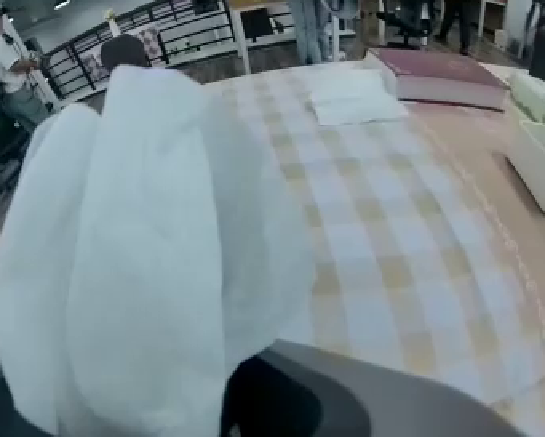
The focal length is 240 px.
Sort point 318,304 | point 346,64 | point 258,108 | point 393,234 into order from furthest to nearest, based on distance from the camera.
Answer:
point 346,64 > point 258,108 > point 393,234 > point 318,304

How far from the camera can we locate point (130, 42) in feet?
5.003

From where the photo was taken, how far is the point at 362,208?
11.12 inches

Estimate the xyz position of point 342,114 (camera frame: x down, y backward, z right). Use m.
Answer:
(-0.167, -0.404, 0.123)

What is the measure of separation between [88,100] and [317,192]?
4041 millimetres

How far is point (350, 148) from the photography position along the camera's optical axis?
35.1 cm

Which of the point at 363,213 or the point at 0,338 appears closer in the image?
the point at 0,338

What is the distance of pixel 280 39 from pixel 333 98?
3.384m

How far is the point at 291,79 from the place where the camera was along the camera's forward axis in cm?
51.9

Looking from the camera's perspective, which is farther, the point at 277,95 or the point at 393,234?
the point at 277,95

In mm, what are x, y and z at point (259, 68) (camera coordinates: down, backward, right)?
(-1658, -2516, -42)

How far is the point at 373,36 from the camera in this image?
3122 mm

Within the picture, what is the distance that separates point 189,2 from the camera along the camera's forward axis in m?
2.748

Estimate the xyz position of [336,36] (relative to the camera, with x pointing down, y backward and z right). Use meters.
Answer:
(-1.672, -2.101, 0.726)

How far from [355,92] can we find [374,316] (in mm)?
388

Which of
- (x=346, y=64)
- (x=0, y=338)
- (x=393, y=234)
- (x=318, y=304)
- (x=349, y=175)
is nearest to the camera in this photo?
(x=0, y=338)

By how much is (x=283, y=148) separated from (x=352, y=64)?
14.66 inches

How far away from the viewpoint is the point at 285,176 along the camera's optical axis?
317mm

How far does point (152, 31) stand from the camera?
1.978 meters

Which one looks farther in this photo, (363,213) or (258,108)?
(258,108)

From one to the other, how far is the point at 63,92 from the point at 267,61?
3461mm

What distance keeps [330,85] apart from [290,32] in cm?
355.3

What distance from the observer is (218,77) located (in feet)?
8.029
